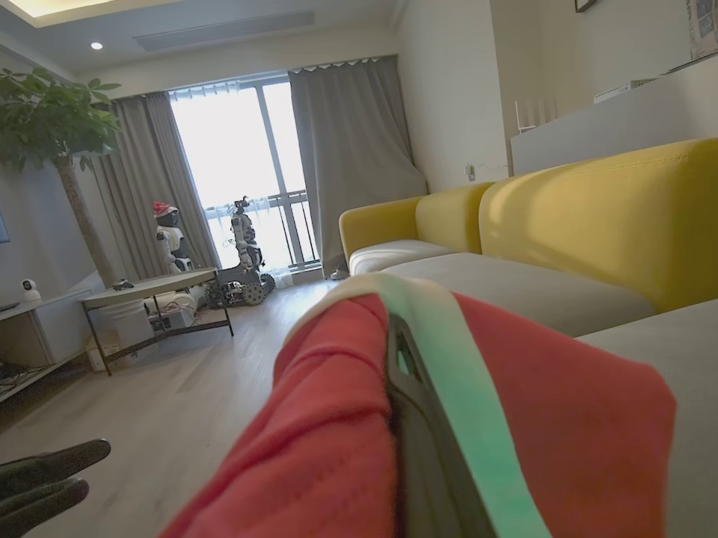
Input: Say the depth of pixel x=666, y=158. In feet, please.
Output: 2.6
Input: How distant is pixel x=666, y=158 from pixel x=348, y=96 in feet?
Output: 10.7
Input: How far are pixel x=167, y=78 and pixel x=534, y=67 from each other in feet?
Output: 10.6
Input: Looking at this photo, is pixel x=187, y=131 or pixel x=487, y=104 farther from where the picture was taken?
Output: pixel x=187, y=131
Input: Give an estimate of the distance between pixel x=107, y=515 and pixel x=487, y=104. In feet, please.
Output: 7.8
